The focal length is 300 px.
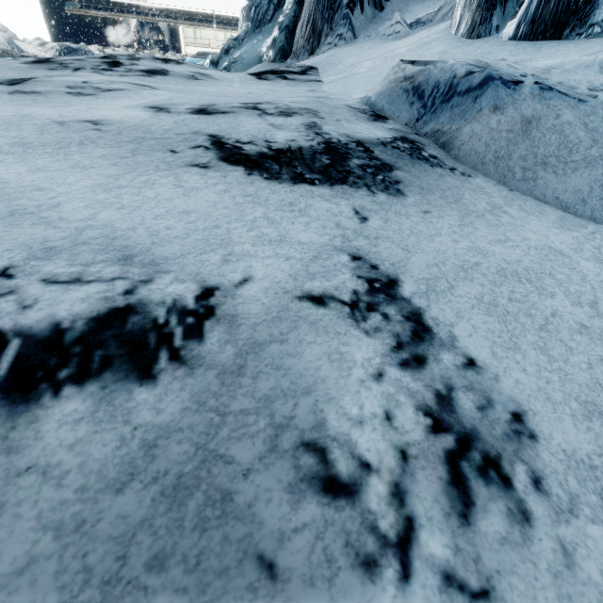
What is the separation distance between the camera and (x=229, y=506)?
20.8 inches

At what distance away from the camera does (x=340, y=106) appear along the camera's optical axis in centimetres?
329

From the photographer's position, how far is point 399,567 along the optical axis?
19.4 inches

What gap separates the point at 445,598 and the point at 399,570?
75mm

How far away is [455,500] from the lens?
1.92 ft

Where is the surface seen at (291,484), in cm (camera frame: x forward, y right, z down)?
(56, -2, 34)

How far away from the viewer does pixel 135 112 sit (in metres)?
2.43

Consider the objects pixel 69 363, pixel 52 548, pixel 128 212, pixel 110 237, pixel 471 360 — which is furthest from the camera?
pixel 128 212

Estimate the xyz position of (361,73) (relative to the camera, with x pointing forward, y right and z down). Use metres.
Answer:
(5.99, 1.19, -4.54)

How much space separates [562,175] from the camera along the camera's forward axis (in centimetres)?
227

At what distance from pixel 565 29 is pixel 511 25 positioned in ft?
2.79

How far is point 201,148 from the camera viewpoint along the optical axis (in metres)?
1.77

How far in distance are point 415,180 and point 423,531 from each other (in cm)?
201

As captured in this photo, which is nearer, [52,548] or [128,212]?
[52,548]

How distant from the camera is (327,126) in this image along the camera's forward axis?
2.47 m

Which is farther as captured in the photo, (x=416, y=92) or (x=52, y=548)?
(x=416, y=92)

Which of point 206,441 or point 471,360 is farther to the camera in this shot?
point 471,360

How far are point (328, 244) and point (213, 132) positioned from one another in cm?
142

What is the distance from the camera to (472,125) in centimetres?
269

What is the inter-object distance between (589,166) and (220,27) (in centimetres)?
4867

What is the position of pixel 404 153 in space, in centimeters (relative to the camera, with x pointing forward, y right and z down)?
(239, 82, -118)

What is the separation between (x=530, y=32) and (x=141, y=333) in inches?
263

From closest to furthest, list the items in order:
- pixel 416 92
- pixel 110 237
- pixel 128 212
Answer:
pixel 110 237
pixel 128 212
pixel 416 92
